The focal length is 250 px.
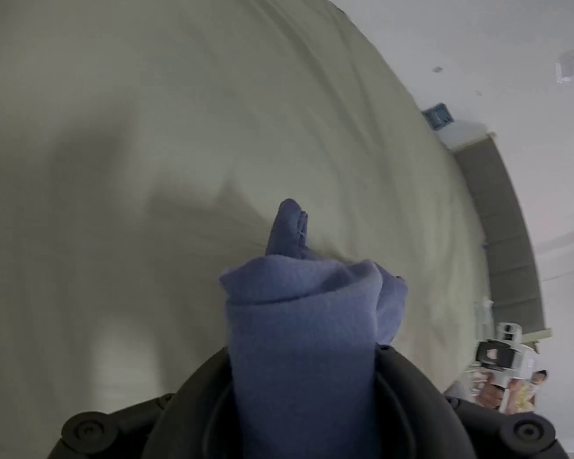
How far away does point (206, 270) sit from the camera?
144 millimetres

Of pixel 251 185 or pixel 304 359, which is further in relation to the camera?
pixel 251 185

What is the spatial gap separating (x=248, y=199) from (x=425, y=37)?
1.091m

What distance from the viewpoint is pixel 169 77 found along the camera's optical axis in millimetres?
147

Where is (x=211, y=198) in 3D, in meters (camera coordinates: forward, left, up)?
(0.156, 0.049, 0.020)

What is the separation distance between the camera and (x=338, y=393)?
68 millimetres

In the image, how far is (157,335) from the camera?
0.385ft

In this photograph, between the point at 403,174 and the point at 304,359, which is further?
the point at 403,174

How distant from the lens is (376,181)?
306 millimetres

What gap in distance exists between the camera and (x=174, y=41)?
5.99 inches

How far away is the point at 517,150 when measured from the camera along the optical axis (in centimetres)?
111.3

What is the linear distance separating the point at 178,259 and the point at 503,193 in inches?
62.82

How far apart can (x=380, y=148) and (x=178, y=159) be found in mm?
291

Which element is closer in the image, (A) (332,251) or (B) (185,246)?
(B) (185,246)

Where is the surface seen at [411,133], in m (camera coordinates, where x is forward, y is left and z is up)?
(0.493, -0.278, 0.218)

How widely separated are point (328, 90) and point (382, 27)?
821mm

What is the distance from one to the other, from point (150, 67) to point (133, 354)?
0.596ft

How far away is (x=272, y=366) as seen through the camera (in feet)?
0.232

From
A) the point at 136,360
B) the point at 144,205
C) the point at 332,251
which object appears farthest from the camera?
the point at 332,251

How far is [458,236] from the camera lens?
1.930 feet

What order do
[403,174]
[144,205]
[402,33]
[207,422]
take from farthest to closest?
[402,33] > [403,174] > [144,205] > [207,422]

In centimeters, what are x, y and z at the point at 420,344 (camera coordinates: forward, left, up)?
(30.5, -19.0, -17.0)

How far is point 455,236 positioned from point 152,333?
2.227 ft
